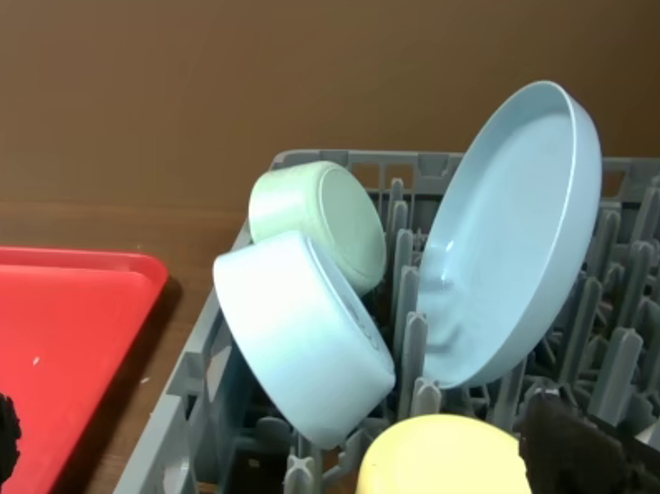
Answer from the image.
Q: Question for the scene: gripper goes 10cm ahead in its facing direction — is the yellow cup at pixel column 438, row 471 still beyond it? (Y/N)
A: N
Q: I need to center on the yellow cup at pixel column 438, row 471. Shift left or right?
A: right
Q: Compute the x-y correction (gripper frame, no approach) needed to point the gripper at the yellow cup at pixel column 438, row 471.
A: right by 5.1cm; down by 6.2cm
